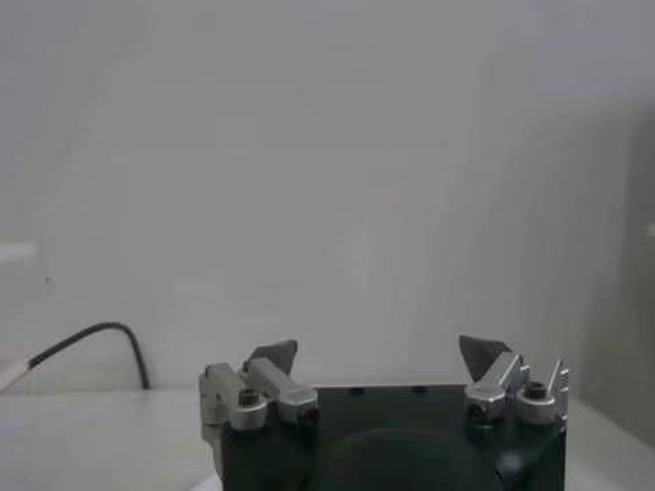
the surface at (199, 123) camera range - 20.8 inches
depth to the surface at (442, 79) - 21.6 inches
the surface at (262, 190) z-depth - 21.2 inches
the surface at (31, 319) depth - 20.7 inches
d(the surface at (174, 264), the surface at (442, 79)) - 15.8 inches
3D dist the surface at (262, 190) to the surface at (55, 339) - 11.5 inches
